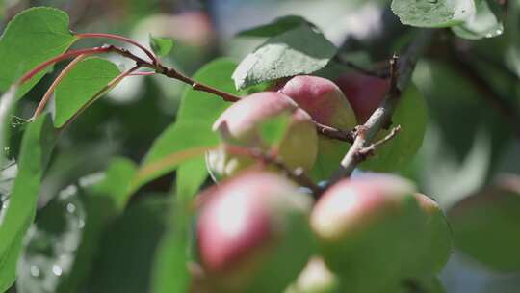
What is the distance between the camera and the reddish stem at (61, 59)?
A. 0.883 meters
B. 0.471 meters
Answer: B. 0.471 meters
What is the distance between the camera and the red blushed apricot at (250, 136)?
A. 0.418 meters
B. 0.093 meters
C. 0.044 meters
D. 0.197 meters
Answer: A. 0.418 meters
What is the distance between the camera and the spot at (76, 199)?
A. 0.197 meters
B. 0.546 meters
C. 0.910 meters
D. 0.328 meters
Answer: B. 0.546 meters
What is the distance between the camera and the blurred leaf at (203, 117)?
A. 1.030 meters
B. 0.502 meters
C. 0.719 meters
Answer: B. 0.502 meters
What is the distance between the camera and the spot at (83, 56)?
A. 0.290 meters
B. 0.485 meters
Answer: B. 0.485 meters
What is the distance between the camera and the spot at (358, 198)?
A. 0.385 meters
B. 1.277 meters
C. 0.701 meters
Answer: A. 0.385 meters
